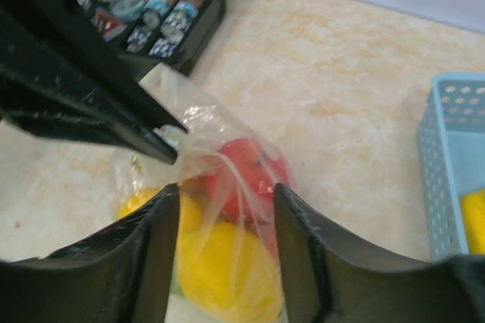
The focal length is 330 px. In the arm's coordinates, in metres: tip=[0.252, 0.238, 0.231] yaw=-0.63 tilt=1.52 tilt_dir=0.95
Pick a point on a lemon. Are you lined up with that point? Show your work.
Lemon: at (227, 268)
Going straight down, the gripper lands at: (245, 260)
Error right in the image ≈ -0.013 m
Error up in the image ≈ -0.004 m
Image right, in the arm's axes = (cos(yaw), sin(yaw)) = (cos(-0.63), sin(-0.63)) = (0.808, -0.589)
Image up, in the arm's axes = (-sin(yaw), cos(yaw)) = (0.589, 0.808)
Move = error right × image right + error up × image up = -0.013 × (0.808, -0.589) + (-0.004) × (0.589, 0.808) = (-0.013, 0.004) m
Target = tip + move = (0.252, 0.238) + (-0.013, 0.004) = (0.239, 0.242) m
Length of the move = √((-0.013)² + 0.004²) = 0.014 m
Lined up (within 0.02 m)? 0.014 < 0.02, so yes
